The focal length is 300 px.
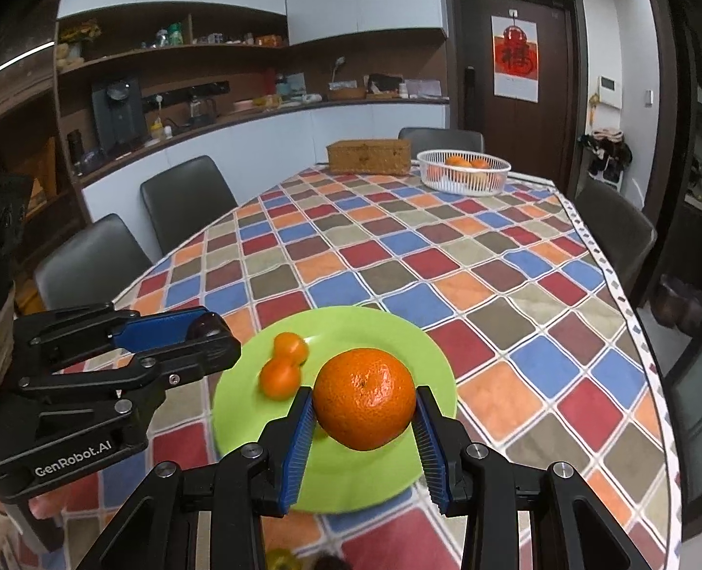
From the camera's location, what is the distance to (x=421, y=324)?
330mm

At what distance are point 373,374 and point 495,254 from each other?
0.417m

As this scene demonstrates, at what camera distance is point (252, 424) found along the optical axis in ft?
0.762

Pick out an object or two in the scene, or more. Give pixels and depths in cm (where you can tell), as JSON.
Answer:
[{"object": "big bumpy orange", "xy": [364, 396], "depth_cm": 9.8}, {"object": "small yellow fruit", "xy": [283, 568]}]

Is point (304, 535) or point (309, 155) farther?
point (309, 155)

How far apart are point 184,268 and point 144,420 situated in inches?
20.05

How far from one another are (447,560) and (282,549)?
11.4 centimetres

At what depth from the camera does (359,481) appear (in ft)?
0.593

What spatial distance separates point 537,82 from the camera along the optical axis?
1463mm

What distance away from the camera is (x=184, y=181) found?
0.991m

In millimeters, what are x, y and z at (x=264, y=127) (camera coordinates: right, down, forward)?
(-471, -855, 1416)

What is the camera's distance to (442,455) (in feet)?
0.231

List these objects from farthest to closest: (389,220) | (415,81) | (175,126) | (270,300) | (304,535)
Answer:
(415,81) → (175,126) → (389,220) → (270,300) → (304,535)

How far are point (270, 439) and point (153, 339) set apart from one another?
10.4cm

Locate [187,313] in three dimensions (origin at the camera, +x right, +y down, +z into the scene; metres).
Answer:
(-0.091, 0.014, 0.148)

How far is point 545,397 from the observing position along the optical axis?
22.8cm

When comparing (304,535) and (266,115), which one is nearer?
(304,535)

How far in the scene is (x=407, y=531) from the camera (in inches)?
6.12
